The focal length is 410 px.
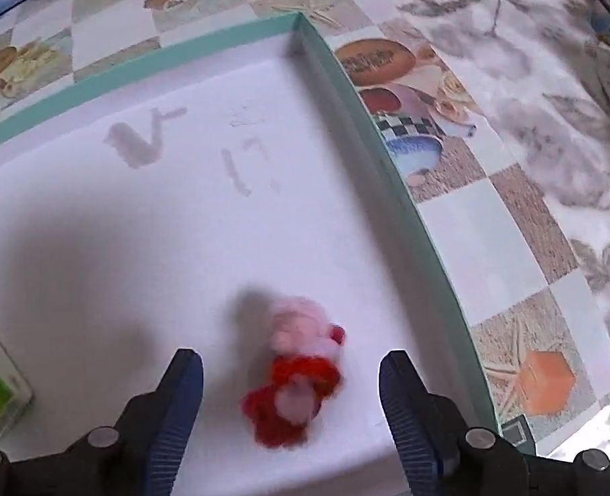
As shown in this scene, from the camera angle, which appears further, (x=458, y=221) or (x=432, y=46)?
(x=432, y=46)

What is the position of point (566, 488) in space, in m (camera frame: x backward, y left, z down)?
(-0.063, -0.056, 0.050)

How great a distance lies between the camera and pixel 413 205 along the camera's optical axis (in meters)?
0.152

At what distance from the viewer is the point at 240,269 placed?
6.94 inches

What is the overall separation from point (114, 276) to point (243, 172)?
7.9cm

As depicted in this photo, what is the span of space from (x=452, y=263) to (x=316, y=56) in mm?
125

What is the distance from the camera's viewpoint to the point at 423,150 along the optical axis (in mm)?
196

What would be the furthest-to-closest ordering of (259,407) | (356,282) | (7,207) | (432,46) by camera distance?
(432,46) > (7,207) > (356,282) > (259,407)

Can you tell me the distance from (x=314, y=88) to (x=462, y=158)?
8.5 centimetres

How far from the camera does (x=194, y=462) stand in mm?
147

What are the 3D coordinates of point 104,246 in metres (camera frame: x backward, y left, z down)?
(-0.183, 0.097, -0.001)

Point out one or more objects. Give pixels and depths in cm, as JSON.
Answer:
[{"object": "pink-and-red plush doll", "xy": [297, 371], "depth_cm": 14.7}]

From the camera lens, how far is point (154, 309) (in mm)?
171

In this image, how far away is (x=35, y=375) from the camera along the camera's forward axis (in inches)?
6.34

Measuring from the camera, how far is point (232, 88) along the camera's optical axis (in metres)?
0.213

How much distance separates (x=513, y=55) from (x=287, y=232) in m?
0.189

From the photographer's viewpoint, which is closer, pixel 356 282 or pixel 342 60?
pixel 356 282

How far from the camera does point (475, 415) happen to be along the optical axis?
0.442 ft
